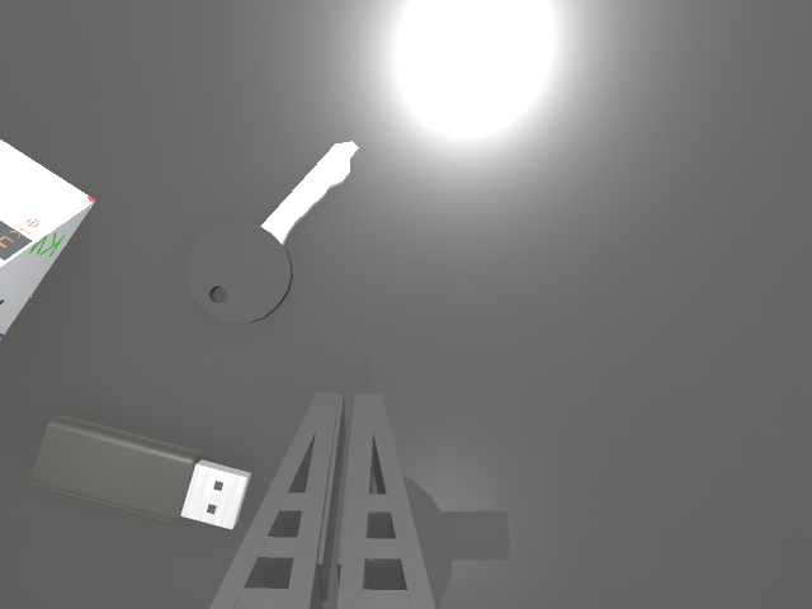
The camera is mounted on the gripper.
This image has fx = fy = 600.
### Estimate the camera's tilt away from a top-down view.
about 3 degrees

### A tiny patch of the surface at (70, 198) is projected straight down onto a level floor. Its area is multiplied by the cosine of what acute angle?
about 40 degrees

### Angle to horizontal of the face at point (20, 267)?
about 90 degrees

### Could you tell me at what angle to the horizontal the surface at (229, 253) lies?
about 0 degrees

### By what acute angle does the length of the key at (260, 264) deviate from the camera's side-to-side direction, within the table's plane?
about 58 degrees

